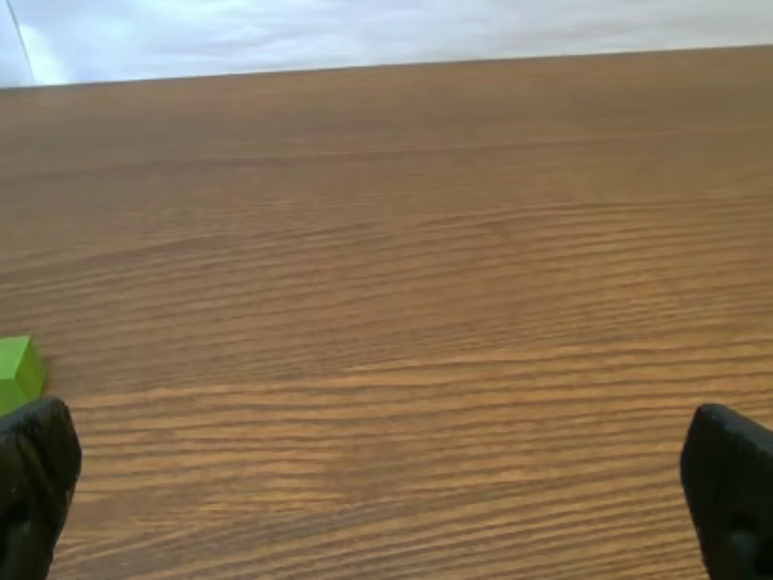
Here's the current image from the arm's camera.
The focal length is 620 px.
What is the projected distance from the fingertips to the green cube along the approach direction (inches)? A rough figure will do. Format: JSON

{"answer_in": 6}

Is the green cube sitting left or right of the fingertips? Format: JSON

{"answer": "left"}

